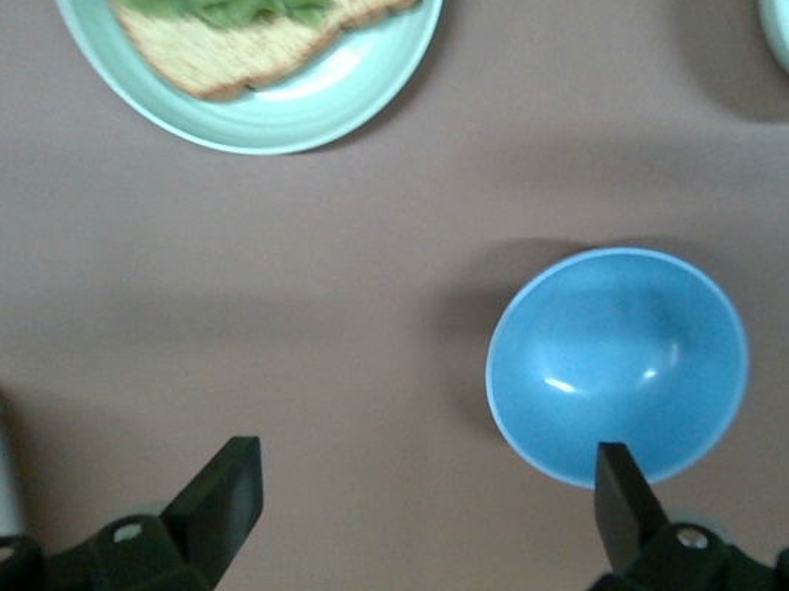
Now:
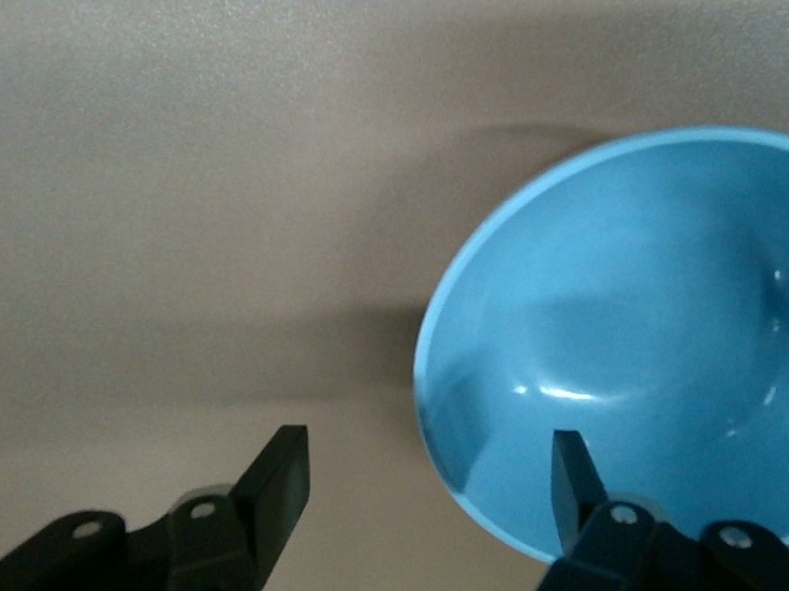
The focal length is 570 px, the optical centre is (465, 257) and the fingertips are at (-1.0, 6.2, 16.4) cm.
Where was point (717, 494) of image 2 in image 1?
[646, 440]
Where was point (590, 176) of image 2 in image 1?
[574, 268]
